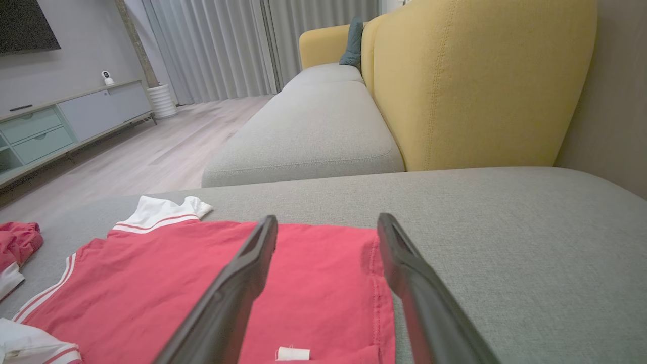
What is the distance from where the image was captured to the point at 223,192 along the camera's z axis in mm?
478

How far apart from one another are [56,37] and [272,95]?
88.45 inches

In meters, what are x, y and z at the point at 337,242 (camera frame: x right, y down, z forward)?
(0.017, 0.047, 0.292)

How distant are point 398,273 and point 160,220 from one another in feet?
1.329

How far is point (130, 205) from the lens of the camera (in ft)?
1.602

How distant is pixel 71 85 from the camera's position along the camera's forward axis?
2241 mm

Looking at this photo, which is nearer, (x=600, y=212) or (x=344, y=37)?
(x=600, y=212)

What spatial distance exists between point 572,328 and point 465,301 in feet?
0.272

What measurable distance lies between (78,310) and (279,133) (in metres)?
0.606

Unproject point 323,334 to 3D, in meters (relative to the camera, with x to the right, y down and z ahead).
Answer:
(0.000, 0.108, 0.202)

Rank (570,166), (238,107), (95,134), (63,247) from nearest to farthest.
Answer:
(63,247) < (570,166) < (95,134) < (238,107)

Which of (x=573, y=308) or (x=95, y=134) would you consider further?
(x=95, y=134)

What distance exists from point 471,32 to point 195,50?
13.294ft

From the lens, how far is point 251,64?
3456 millimetres

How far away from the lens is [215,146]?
6.331ft

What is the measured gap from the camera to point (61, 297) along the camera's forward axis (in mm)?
286

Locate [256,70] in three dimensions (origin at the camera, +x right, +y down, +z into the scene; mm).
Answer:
(-947, -1867, 3486)

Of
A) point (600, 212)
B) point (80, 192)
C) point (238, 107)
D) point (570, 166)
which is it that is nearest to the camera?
point (600, 212)

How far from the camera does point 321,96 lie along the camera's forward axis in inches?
43.86

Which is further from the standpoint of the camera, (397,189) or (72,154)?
(72,154)

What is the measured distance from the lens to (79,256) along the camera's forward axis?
0.331 m

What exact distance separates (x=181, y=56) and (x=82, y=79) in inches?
56.93

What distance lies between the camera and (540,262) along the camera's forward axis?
0.818 feet
